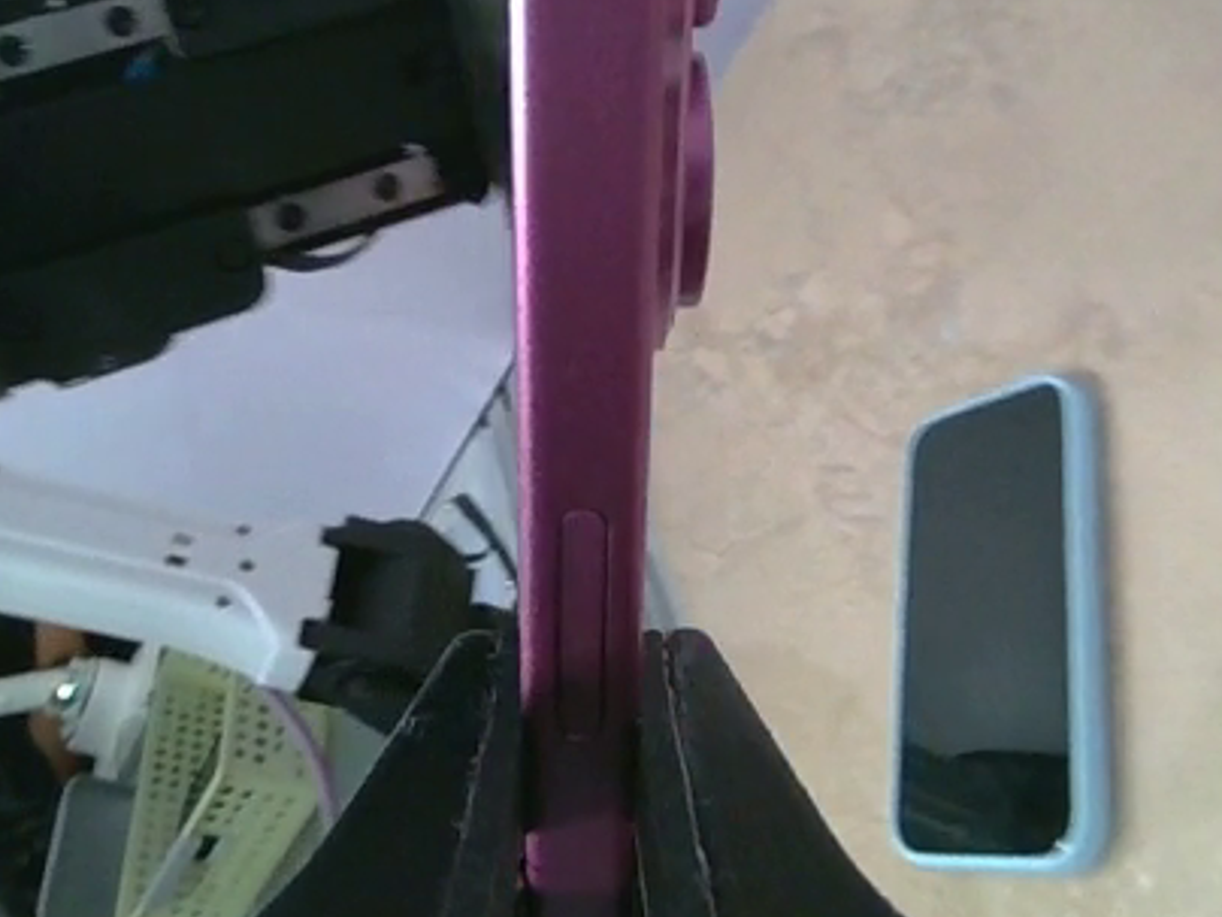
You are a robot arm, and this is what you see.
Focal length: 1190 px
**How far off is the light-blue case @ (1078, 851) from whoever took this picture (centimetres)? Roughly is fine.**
32 centimetres from the camera.

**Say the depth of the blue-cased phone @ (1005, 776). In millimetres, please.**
Roughly 344 millimetres.

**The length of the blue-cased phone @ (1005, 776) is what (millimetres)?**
close to 151 millimetres

